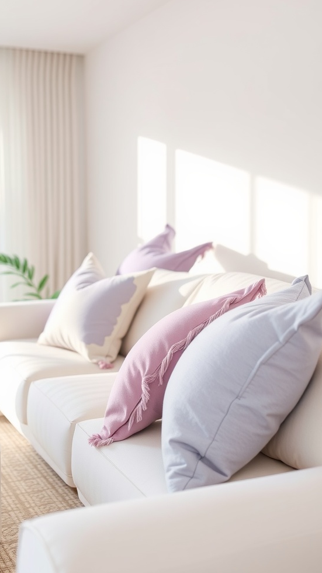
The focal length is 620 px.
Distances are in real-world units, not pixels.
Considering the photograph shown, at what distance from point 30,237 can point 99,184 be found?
704 millimetres

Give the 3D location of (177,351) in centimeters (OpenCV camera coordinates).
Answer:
(5, 18, 171)

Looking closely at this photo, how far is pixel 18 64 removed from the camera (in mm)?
4797

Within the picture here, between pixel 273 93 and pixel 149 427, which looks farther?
pixel 273 93

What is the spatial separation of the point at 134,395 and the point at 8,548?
692mm

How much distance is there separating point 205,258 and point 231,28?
119 centimetres

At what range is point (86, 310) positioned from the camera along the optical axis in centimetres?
289

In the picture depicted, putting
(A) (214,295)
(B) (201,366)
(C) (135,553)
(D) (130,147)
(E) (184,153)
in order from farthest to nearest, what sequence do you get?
(D) (130,147)
(E) (184,153)
(A) (214,295)
(B) (201,366)
(C) (135,553)

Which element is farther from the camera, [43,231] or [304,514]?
[43,231]

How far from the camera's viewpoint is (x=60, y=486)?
241cm

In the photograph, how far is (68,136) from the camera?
16.5ft

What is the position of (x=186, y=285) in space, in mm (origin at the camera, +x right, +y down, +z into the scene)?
(116, -4, 2771)

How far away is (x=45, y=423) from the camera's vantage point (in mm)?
2258

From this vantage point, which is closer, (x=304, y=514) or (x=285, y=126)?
(x=304, y=514)

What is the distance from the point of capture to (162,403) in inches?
68.8

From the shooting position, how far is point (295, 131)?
2.66m

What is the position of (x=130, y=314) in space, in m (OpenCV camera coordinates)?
(-0.15, 0.13, 2.89)

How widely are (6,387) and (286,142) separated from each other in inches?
65.5

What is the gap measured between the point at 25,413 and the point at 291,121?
66.5 inches

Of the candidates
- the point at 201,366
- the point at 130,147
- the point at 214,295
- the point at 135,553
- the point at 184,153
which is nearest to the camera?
the point at 135,553

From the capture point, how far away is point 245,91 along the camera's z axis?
2976mm

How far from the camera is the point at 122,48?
425 centimetres

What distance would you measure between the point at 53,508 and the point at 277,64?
206 cm
